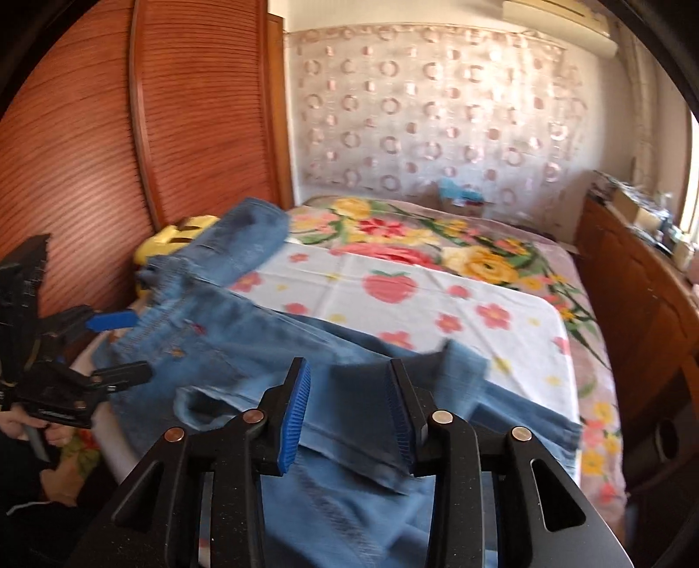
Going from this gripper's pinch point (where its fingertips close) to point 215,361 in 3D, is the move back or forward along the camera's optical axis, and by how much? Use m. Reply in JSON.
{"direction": "forward", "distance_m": 0.096}

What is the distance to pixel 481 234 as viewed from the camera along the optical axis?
3.708 ft

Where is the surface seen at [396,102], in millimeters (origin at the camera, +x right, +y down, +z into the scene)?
(357, -1424, 1560)

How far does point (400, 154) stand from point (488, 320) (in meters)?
1.865

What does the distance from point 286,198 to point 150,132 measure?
926 millimetres

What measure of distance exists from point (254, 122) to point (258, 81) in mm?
218

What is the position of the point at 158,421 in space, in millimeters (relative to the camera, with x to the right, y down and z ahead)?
(-162, 105, 173)

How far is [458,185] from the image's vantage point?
176.3 cm

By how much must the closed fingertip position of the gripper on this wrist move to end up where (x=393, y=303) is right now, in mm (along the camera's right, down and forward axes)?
(58, -30, 217)

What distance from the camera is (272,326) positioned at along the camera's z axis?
25.0 centimetres

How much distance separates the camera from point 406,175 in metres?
1.876

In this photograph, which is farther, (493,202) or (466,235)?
(493,202)

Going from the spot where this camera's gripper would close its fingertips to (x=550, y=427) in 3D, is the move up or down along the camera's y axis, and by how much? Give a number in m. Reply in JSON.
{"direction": "down", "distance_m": 0.076}

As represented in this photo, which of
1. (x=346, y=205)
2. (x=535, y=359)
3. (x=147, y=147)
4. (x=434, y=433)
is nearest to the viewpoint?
(x=434, y=433)

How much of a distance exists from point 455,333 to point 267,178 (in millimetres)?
1256

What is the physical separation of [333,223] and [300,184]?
1348 mm

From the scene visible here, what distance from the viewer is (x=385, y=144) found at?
1793mm

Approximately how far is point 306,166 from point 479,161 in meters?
1.436

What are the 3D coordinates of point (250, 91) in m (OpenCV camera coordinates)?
(-0.439, -0.942, 0.908)

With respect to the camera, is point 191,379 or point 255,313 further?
point 255,313

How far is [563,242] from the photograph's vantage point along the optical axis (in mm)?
1577

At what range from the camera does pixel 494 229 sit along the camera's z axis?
1.187 meters

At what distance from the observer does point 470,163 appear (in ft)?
5.366

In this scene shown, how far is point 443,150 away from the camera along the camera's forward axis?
5.464ft

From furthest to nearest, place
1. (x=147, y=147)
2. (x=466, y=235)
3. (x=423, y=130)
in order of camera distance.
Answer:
(x=423, y=130) > (x=466, y=235) > (x=147, y=147)

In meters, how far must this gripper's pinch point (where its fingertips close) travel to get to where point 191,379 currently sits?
0.167

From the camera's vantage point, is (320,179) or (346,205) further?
(320,179)
